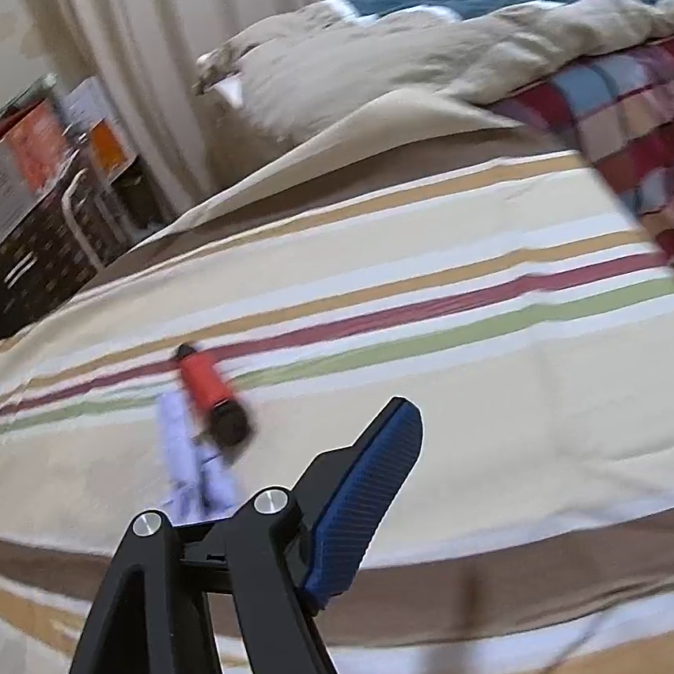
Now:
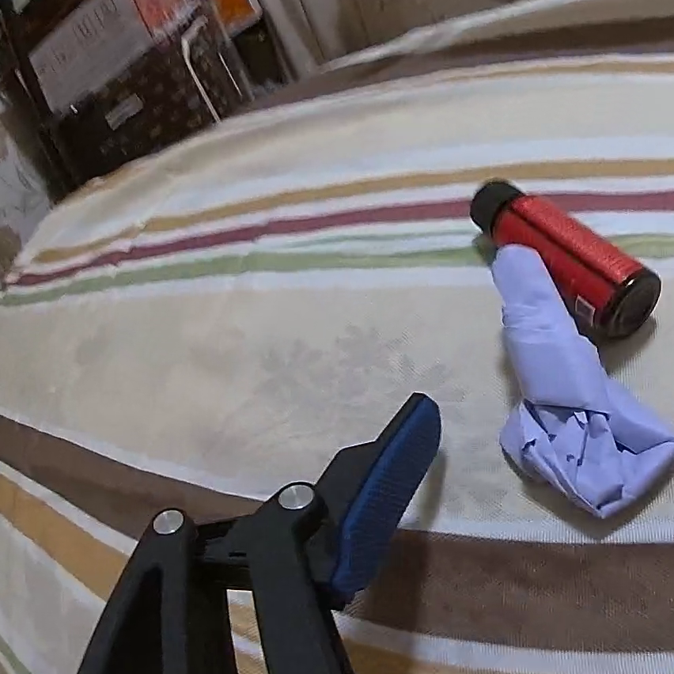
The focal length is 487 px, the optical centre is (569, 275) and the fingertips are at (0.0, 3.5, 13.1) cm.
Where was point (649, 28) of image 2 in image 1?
[340, 176]
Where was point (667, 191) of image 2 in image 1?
[297, 329]
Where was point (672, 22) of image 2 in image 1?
[355, 167]
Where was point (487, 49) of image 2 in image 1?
[230, 220]
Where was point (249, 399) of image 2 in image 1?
[81, 494]
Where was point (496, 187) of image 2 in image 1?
[184, 348]
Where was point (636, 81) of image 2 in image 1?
[310, 234]
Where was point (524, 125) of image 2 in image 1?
[229, 290]
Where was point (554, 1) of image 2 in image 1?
[266, 173]
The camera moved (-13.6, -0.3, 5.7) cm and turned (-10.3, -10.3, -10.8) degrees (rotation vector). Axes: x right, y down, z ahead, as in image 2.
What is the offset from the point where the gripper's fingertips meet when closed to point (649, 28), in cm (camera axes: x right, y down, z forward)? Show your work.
In image 1: (340, 176)
Lens distortion: too large to triangulate
Depth ≈ 26.0 cm
Right of the camera ≈ 4.8 cm
Down from the camera ≈ -14.8 cm
From the fingertips = (right, down, depth) − fingertips = (4.8, -14.8, 26.0) − (0.0, 3.5, 13.1) = (4.8, -18.3, 12.9) cm
Would closing now pinch that exact spot? no
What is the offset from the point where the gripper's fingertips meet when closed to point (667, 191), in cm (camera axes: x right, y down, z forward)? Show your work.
In image 1: (297, 329)
Lens distortion: too large to triangulate
Depth ≈ 18.1 cm
Right of the camera = (x − centre x) × depth / focal length = (667 − 569) × 18.1 / 487 = 3.6 cm
Down from the camera = (y − centre y) × depth / focal length = (191 − 275) × 18.1 / 487 = -3.1 cm
From the fingertips = (right, down, depth) − fingertips = (3.6, -3.1, 18.1) − (0.0, 3.5, 13.1) = (3.6, -6.6, 5.0) cm
Would closing now pinch that exact spot? no
